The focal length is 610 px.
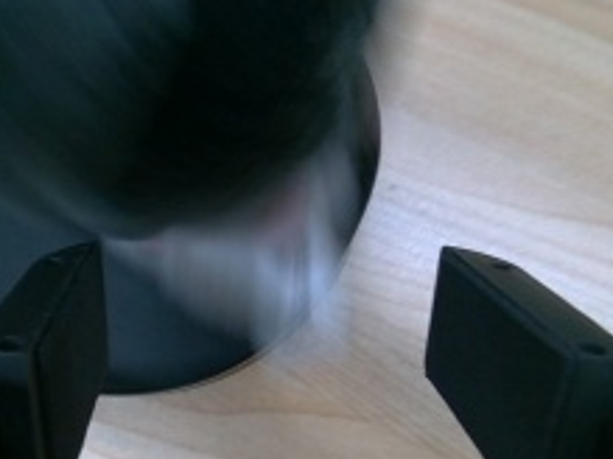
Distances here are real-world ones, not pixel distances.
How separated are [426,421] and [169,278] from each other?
0.301ft

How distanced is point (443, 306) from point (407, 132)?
11.6 centimetres

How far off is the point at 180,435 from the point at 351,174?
0.331ft

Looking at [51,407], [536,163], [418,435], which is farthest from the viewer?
[536,163]

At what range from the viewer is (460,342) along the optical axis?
0.099 meters

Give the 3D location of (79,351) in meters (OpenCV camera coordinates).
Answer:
(-0.033, 0.018, 0.084)

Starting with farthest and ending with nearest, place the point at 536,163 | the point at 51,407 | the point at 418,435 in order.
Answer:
1. the point at 536,163
2. the point at 418,435
3. the point at 51,407

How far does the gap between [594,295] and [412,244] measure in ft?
0.185

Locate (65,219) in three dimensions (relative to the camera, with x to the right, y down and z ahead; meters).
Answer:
(-0.083, -0.004, 0.200)

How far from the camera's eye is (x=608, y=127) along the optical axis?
216 mm

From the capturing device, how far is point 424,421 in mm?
187

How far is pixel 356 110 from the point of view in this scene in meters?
0.216

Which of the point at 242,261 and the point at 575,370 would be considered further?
the point at 242,261

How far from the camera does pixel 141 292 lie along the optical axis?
195 mm

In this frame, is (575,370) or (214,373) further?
(214,373)

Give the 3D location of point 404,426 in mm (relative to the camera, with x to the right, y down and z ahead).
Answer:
(29, 60, 187)

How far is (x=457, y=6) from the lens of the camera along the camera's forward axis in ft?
0.748

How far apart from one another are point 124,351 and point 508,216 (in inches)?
5.14

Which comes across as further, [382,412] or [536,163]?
[536,163]

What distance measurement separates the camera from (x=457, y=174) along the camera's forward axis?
210 millimetres

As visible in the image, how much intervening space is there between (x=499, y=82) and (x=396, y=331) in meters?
0.093

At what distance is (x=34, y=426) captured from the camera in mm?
67

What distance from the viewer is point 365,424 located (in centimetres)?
18.7
